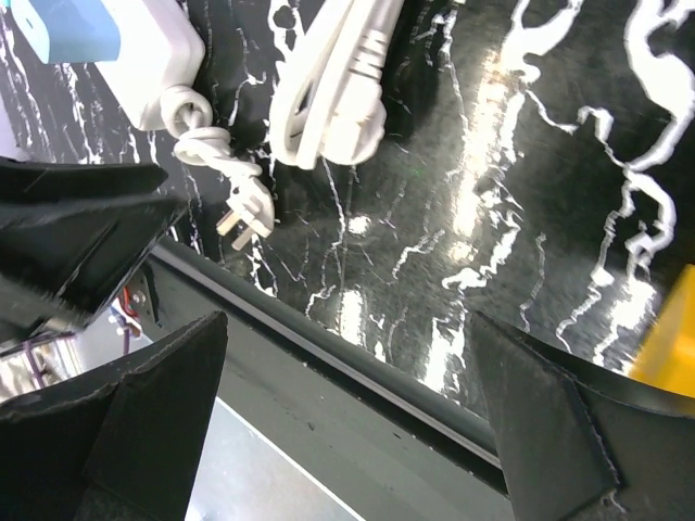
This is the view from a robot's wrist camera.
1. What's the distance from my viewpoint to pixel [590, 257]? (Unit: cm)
approximately 16.6 cm
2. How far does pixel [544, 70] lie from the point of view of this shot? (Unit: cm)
approximately 15.3 cm
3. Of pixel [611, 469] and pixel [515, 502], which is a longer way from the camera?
pixel [515, 502]
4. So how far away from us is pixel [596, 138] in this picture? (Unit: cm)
approximately 15.0 cm
